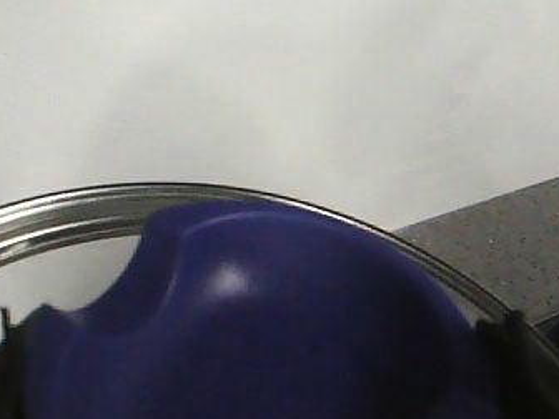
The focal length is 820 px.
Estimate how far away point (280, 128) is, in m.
0.43
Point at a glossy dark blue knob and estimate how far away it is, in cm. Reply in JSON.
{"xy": [270, 401], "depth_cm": 10.8}
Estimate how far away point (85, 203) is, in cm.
18.8
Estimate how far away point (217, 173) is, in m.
0.42
